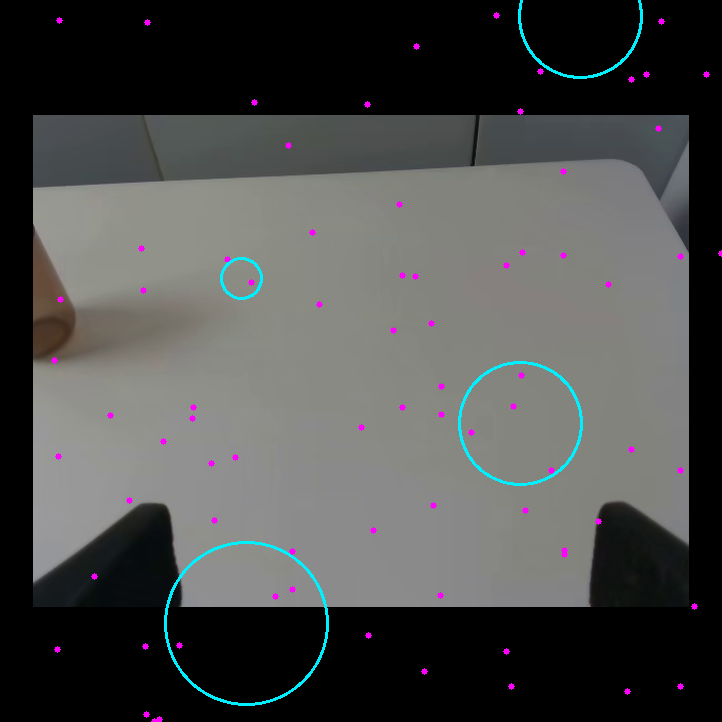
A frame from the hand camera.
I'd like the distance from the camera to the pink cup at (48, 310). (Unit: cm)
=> 41.8
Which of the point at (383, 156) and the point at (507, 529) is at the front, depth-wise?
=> point at (507, 529)
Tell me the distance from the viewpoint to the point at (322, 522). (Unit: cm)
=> 35.4
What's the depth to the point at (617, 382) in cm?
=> 41.9
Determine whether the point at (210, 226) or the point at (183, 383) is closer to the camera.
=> point at (183, 383)
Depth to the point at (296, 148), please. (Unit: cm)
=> 72.7
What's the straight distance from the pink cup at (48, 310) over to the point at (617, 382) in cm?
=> 46.3
